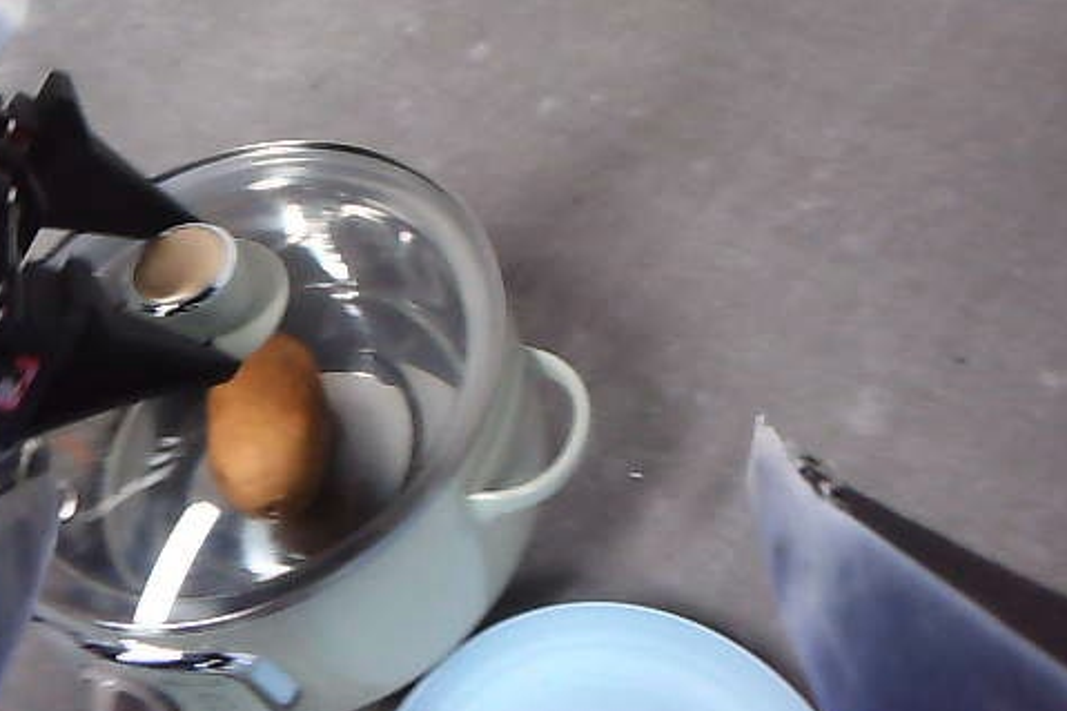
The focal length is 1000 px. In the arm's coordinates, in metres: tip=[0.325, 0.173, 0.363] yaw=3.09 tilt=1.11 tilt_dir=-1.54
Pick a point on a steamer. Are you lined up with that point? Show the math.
Steamer: at (417, 571)
Going straight down, the gripper lands: below the image
Gap right in the image ≈ -0.036 m
Gap up in the image ≈ 0.103 m
Image right, in the arm's axes = (cos(yaw), sin(yaw)) = (cos(3.09), sin(3.09)) = (-0.999, 0.052)
Image up, in the arm's axes = (-sin(yaw), cos(yaw)) = (-0.052, -0.999)
Move = gap right × image right + gap up × image up = -0.036 × (-0.999, 0.052) + 0.103 × (-0.052, -0.999) = (0.031, -0.105) m
New position = tip + move = (0.325, 0.173) + (0.031, -0.105) = (0.356, 0.068) m
Length of the move = √(0.031² + (-0.105)²) = 0.109 m
Lined up (within 0.02 m)? 0.109 ≥ 0.02, so no
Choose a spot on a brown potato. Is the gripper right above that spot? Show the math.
Brown potato: at (268, 426)
Going straight down, the gripper lands: below the image
Gap right in the image ≈ -0.099 m
Gap up in the image ≈ 0.170 m
Image right, in the arm's axes = (cos(yaw), sin(yaw)) = (cos(3.09), sin(3.09)) = (-0.999, 0.052)
Image up, in the arm's axes = (-sin(yaw), cos(yaw)) = (-0.052, -0.999)
Move = gap right × image right + gap up × image up = -0.099 × (-0.999, 0.052) + 0.170 × (-0.052, -0.999) = (0.090, -0.175) m
New position = tip + move = (0.325, 0.173) + (0.090, -0.175) = (0.415, -0.002) m
Length of the move = √(0.090² + (-0.175)²) = 0.197 m
Lined up (within 0.02 m)? 0.197 ≥ 0.02, so no
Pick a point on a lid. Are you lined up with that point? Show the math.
Lid: at (370, 268)
Going straight down, the gripper lands: below the image
Gap right in the image ≈ -0.060 m
Gap up in the image ≈ 0.271 m
Image right, in the arm's axes = (cos(yaw), sin(yaw)) = (cos(3.09), sin(3.09)) = (-0.999, 0.052)
Image up, in the arm's axes = (-sin(yaw), cos(yaw)) = (-0.052, -0.999)
Move = gap right × image right + gap up × image up = -0.060 × (-0.999, 0.052) + 0.271 × (-0.052, -0.999) = (0.046, -0.274) m
New position = tip + move = (0.325, 0.173) + (0.046, -0.274) = (0.371, -0.101) m
Length of the move = √(0.046² + (-0.274)²) = 0.278 m
Lined up (within 0.02 m)? 0.278 ≥ 0.02, so no
